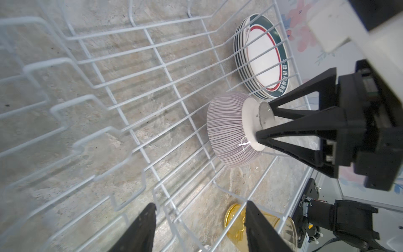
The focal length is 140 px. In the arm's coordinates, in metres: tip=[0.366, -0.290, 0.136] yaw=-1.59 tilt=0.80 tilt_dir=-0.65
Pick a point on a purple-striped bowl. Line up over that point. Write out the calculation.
Purple-striped bowl: at (226, 128)
Spot straight below the gripper: (150, 180)
Gap right in the picture ≈ 0.070 m
Gap up in the picture ≈ 0.062 m
Picture right, in the arm's axes = (cos(yaw), sin(yaw)) = (cos(-1.59), sin(-1.59)) = (-0.019, -1.000)
Picture up, in the arm's axes = (-sin(yaw), cos(yaw)) = (1.000, -0.019)
Move = gap right * picture right + gap up * picture up = 0.070 * (-0.019, -1.000) + 0.062 * (1.000, -0.019) = (0.061, -0.071) m
Target = tip + move = (0.366, -0.290) + (0.061, -0.071) = (0.427, -0.361) m
Distance to move = sqrt(0.061^2 + (-0.071)^2) = 0.094 m
Lined up to begin with (within 0.02 m)? 0.094 >= 0.02, so no
